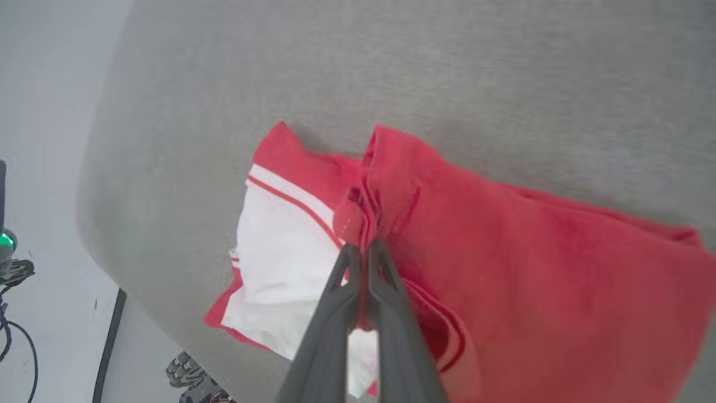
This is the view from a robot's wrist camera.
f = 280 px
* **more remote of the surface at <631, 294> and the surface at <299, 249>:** surface at <299, 249>
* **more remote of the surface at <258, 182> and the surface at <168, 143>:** surface at <168, 143>
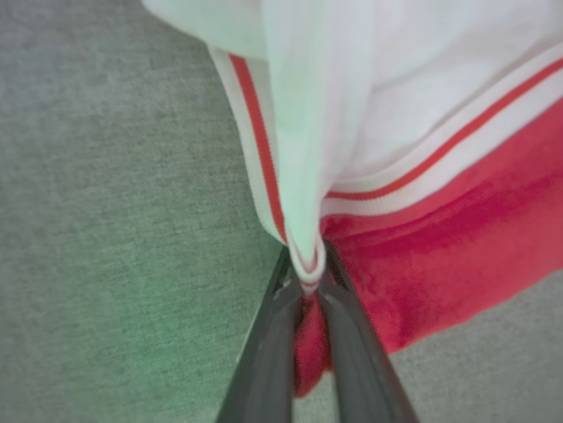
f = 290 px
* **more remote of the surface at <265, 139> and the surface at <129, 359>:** surface at <129, 359>
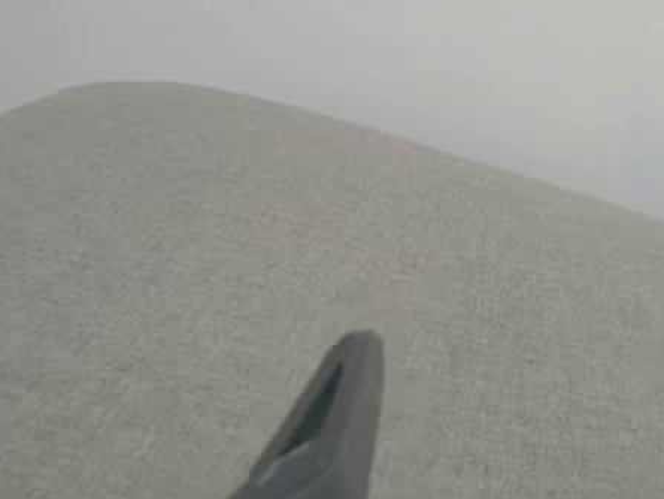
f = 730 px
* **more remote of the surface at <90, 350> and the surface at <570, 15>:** surface at <570, 15>
